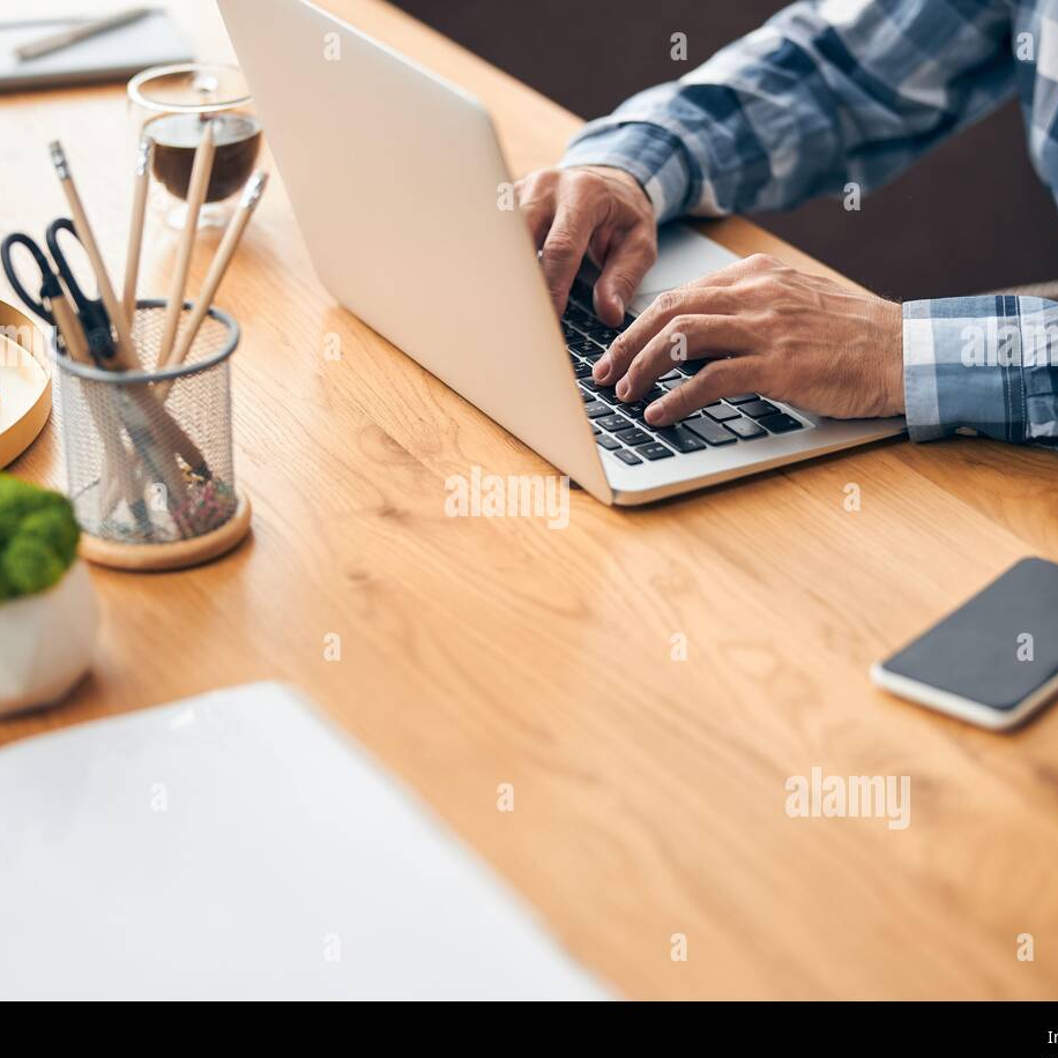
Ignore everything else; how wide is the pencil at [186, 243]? 0.2 in
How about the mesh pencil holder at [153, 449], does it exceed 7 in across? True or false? false
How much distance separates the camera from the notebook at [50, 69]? 65.2 in
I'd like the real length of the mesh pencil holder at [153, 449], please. 4.8 in
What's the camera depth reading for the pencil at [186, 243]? 42.7 in
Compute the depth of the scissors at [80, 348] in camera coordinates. 41.7 in
